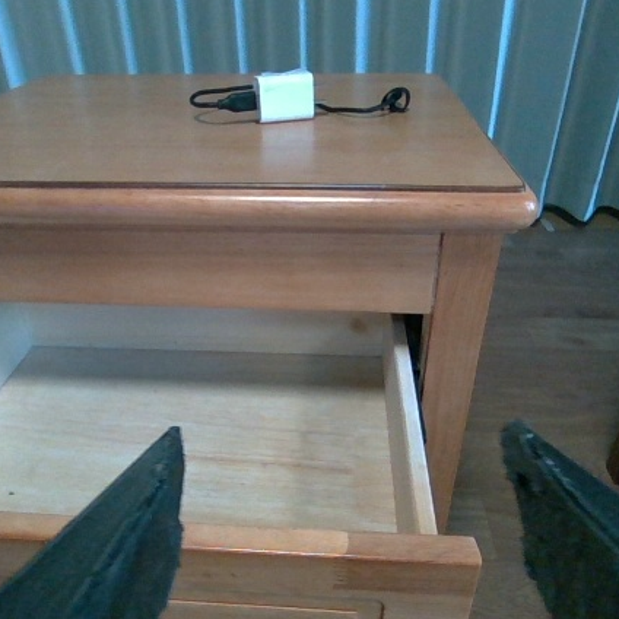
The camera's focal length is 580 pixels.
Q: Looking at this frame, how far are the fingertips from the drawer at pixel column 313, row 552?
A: 16.6 centimeters
